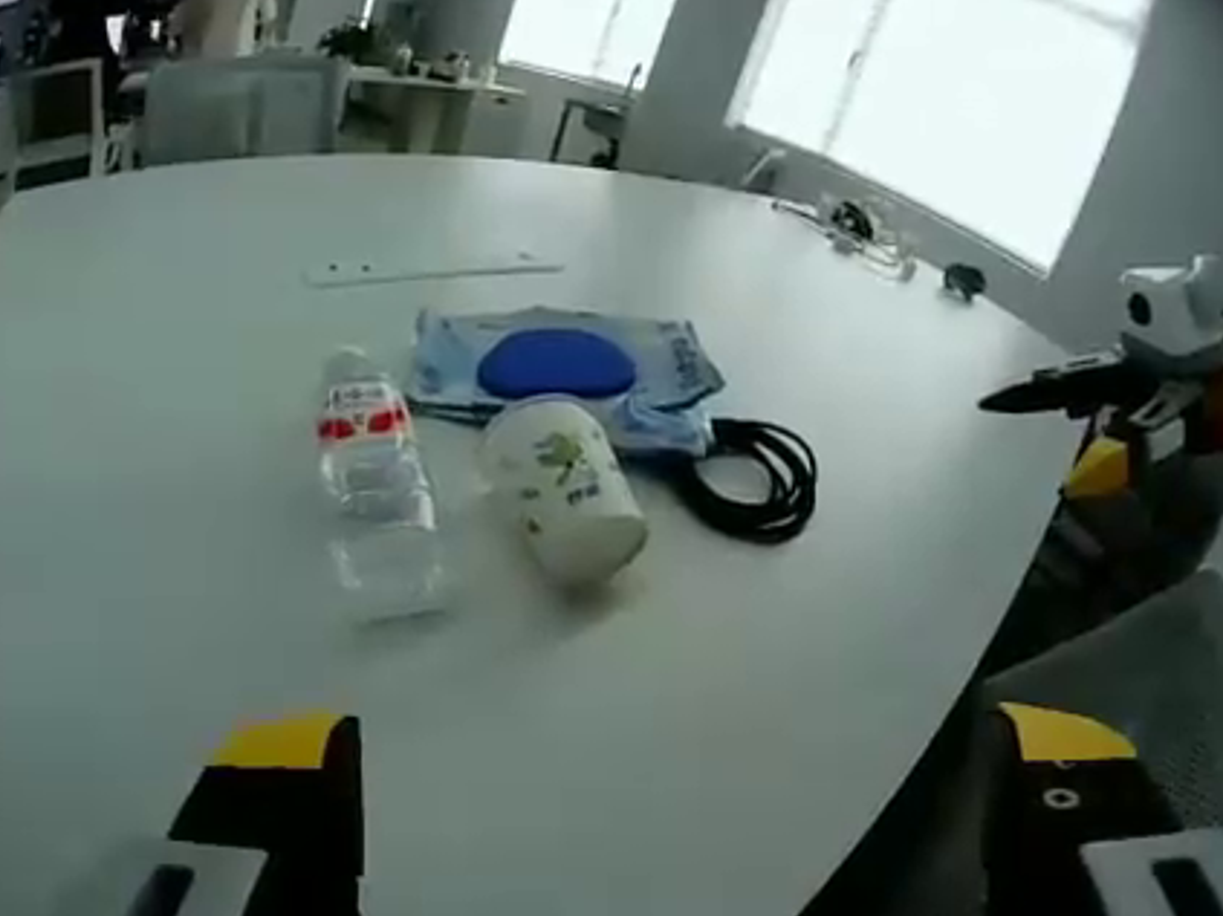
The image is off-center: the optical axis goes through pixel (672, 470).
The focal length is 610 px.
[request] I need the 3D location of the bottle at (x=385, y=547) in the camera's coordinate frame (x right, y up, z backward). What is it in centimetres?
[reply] (-12.4, -4.0, -23.9)
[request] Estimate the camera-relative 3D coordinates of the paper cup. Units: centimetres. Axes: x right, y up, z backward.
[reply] (-6.1, -0.1, -28.8)
